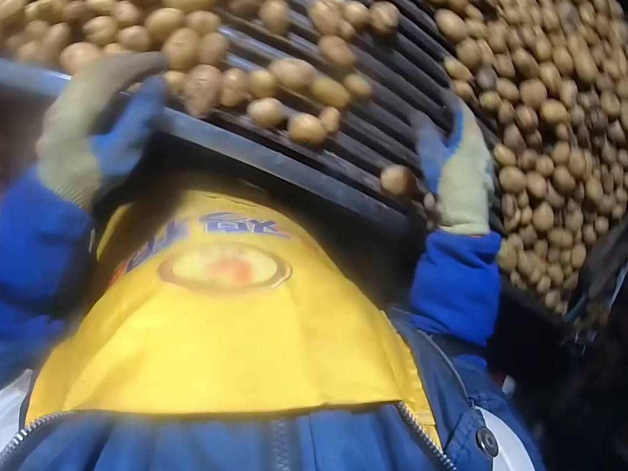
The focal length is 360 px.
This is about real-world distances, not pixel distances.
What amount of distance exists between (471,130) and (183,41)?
1.083 ft

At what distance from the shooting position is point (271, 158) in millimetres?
392

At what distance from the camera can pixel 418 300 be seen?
388 mm

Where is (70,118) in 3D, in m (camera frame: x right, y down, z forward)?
(-0.169, -0.090, 0.201)

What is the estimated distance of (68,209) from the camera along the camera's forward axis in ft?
0.747

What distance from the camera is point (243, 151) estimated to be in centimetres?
37.7

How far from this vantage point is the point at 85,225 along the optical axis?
0.239m

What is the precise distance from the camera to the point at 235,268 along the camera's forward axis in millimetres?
217

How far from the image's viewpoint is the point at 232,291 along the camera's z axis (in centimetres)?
18.4

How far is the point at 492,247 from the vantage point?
1.209 ft

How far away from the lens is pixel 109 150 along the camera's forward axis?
0.226 m

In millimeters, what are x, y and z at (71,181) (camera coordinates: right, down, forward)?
(-181, -46, 221)

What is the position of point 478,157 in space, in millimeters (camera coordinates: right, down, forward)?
(186, -88, 361)
